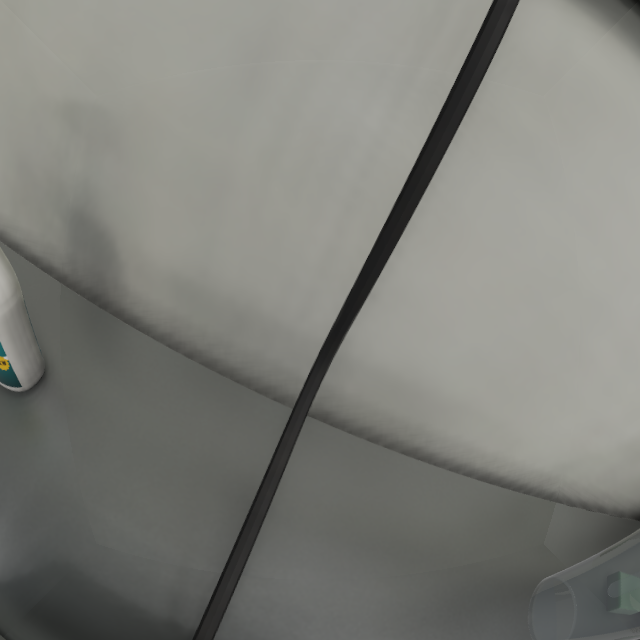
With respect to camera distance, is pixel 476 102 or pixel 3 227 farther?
pixel 3 227

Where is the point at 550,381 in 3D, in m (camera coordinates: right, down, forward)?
(0.212, 0.057, 0.250)

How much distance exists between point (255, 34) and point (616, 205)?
27.0 centimetres

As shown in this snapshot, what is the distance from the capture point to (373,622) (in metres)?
0.183

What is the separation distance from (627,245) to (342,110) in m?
0.227

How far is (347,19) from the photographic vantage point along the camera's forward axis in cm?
14.2

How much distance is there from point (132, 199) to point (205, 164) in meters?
0.090

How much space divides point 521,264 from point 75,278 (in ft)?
1.549

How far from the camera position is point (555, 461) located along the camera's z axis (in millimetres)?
309

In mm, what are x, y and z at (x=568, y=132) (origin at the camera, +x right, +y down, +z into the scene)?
(156, -118, 143)

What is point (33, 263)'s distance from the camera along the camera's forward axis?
35.0 centimetres

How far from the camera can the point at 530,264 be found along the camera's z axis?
201 millimetres

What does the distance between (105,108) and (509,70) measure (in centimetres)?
31.0

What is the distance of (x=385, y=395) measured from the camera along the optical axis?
30.8cm

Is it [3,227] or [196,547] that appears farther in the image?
[3,227]

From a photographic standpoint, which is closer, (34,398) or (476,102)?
(476,102)

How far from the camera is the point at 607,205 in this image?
0.517ft

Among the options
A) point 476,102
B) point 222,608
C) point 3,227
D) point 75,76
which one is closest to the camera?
point 222,608

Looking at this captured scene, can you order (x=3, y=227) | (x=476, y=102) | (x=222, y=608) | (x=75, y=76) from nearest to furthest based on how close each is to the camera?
(x=222, y=608) < (x=476, y=102) < (x=75, y=76) < (x=3, y=227)

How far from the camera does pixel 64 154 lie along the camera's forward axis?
239 millimetres

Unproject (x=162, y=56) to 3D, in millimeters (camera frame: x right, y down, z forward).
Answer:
(-118, -198, 173)

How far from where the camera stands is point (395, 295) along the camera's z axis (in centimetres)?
24.5

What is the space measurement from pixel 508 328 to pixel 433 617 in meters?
0.261
